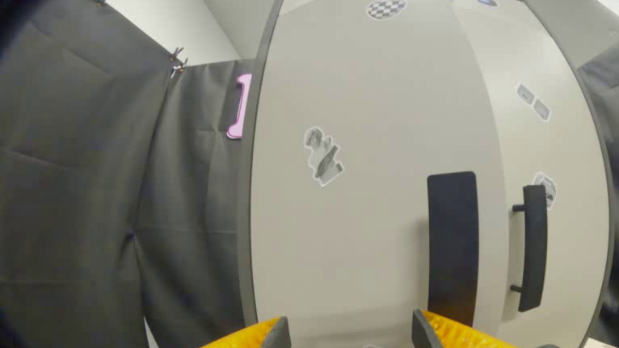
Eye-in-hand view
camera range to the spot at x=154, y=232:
0.830 metres.
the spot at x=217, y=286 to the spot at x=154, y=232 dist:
0.330 metres.
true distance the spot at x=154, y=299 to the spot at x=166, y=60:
1.275 metres.
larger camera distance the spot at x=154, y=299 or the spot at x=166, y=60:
The spot at x=166, y=60.
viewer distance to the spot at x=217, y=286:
0.793 metres.
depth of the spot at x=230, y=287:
0.793 metres.
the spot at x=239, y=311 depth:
0.776 metres.
